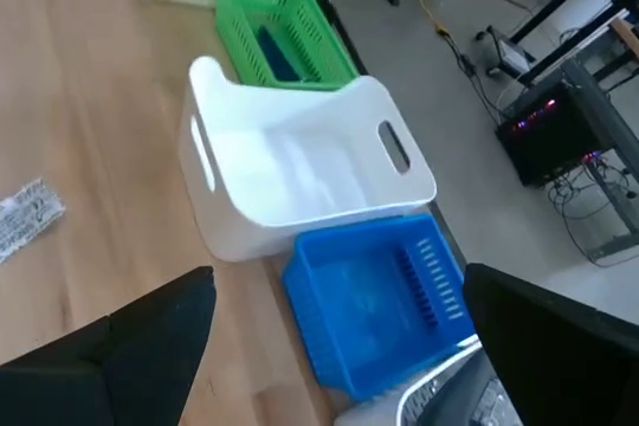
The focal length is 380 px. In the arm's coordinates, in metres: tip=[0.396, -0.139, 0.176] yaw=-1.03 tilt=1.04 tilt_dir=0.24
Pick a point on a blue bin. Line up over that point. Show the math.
Blue bin: pixel (380, 295)
Where the gripper would land: (199, 386)
Error right in the image ≈ 0.150 m
Error up in the image ≈ 0.090 m
Image right, in the arm's axes = (cos(yaw), sin(yaw)) = (cos(-1.03), sin(-1.03)) = (0.515, -0.857)
Image up, in the arm's axes = (-sin(yaw), cos(yaw)) = (0.857, 0.515)
Move = error right × image right + error up × image up = 0.150 × (0.515, -0.857) + 0.090 × (0.857, 0.515) = (0.154, -0.082) m
Goal = tip + move = (0.396, -0.139) + (0.154, -0.082) = (0.550, -0.221) m
Length of the move = √(0.154² + (-0.082)²) = 0.174 m
Already lined up (within 0.02 m)? 0.174 ≥ 0.02, so no
